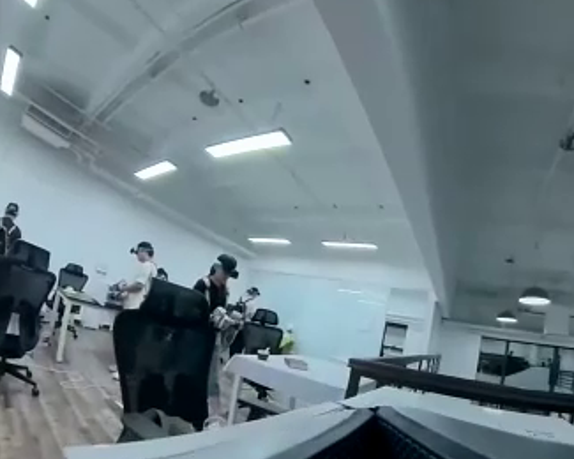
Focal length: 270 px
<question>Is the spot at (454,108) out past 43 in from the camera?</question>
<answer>yes</answer>
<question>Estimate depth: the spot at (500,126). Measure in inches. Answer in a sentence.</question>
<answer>The estimated depth of the spot at (500,126) from the camera is 87.8 in.</answer>
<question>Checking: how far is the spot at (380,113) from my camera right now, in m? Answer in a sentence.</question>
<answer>The distance from the camera to the spot at (380,113) is 1.228 m.</answer>
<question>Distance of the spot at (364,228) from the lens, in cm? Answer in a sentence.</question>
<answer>The distance from the camera to the spot at (364,228) is 568.2 cm.</answer>
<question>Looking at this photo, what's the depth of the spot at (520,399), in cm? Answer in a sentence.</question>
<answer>Relative to the camera, the spot at (520,399) sits at a depth of 60.8 cm.</answer>
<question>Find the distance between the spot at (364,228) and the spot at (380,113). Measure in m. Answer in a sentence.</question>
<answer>The spot at (364,228) and the spot at (380,113) are 4.656 m apart.</answer>
